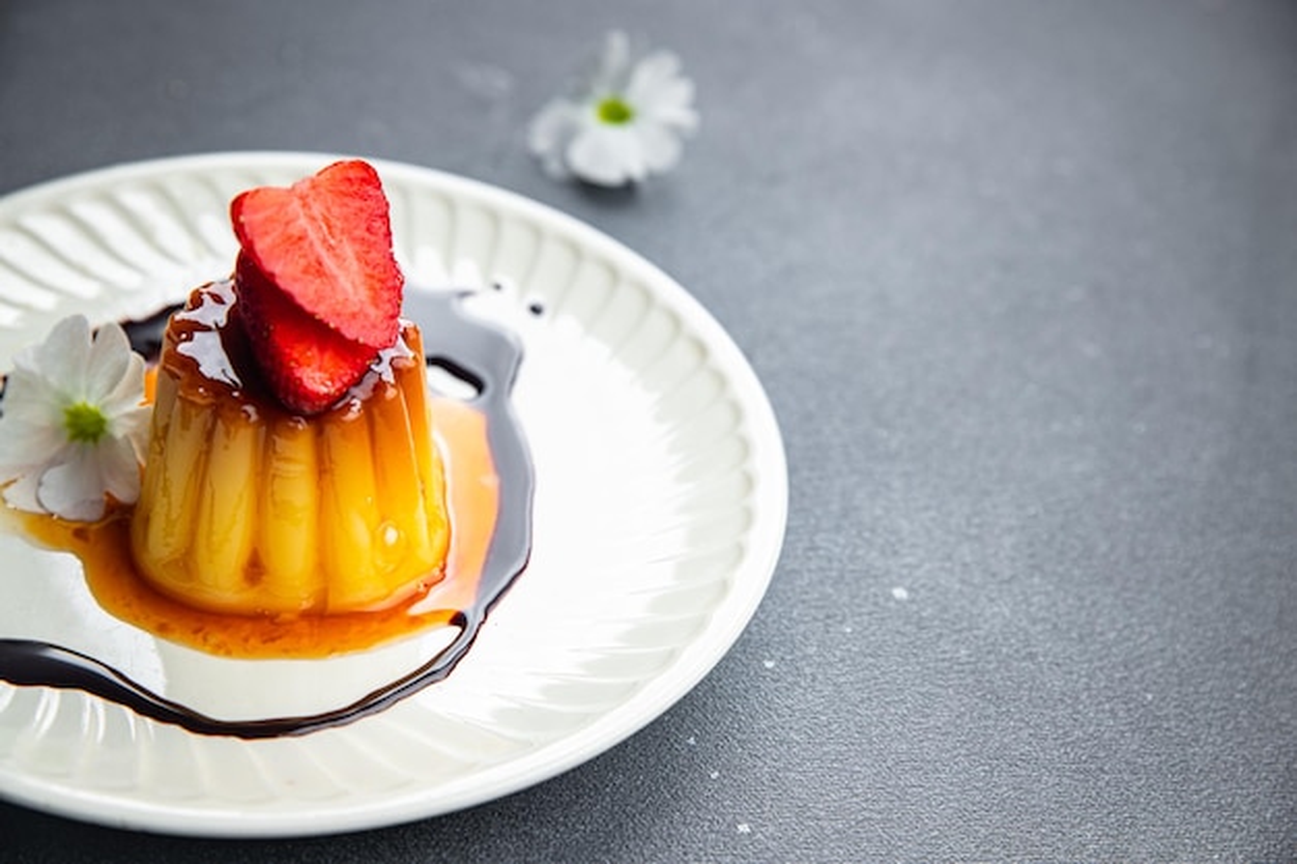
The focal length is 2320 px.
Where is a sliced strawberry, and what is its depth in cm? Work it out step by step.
Location: (328, 249)
Endpoints: (276, 187), (394, 340)
Size in the image = √((394 − 276)² + (340 − 187)²) = 193 px
Real size ≈ 3.2 cm
Distance from the camera = focal length × real size / size in the image = 2320 × 3.2 / 193 = 38.5 cm
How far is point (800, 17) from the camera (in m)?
0.632
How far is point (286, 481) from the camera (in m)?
0.406
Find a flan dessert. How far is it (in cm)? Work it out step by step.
Location: (297, 419)
Endpoints: (276, 614), (322, 170)
Size in the image = √((322 − 276)² + (614 − 170)²) = 446 px
Real size ≈ 7.8 cm
Distance from the camera = focal length × real size / size in the image = 2320 × 7.8 / 446 = 40.6 cm
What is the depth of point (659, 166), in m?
0.548
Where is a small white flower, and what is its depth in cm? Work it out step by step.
Location: (618, 119)
Endpoints: (543, 162), (688, 79)
Size in the image = √((688 − 543)² + (162 − 79)²) = 167 px
Real size ≈ 4.0 cm
Distance from the camera = focal length × real size / size in the image = 2320 × 4.0 / 167 = 55.6 cm
